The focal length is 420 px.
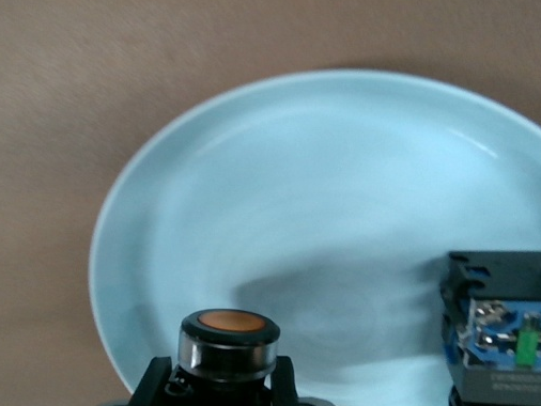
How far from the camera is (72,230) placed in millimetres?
171

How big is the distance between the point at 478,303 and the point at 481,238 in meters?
0.028

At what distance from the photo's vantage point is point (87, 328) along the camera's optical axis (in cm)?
19.1

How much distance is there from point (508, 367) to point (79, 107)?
16.5 centimetres

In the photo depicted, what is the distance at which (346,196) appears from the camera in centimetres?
14.1

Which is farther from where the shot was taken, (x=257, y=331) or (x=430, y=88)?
(x=257, y=331)

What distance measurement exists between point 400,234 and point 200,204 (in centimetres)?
7.1

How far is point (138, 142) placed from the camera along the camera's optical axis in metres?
0.150

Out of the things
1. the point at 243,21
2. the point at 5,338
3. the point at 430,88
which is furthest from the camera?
the point at 5,338

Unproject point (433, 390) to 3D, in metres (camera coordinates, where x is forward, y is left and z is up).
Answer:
(0.163, -0.064, -0.074)

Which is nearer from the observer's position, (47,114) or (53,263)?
(47,114)

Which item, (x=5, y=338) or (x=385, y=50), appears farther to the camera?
(x=5, y=338)

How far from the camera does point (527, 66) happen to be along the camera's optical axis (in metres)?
0.121

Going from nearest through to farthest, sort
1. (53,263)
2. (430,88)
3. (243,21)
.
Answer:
(430,88)
(243,21)
(53,263)

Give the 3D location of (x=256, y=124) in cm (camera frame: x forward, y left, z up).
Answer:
(13.6, 0.5, 2.5)

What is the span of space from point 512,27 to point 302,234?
3.40 inches

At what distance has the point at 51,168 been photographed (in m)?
0.161

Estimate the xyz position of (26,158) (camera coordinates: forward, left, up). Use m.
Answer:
(0.161, 0.098, 0.018)

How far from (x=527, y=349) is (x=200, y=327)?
98 mm

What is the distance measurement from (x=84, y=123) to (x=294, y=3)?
0.085 m

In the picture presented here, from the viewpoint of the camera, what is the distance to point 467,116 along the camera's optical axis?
11.7 centimetres

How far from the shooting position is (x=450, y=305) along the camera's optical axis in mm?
136

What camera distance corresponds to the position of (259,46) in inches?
5.14
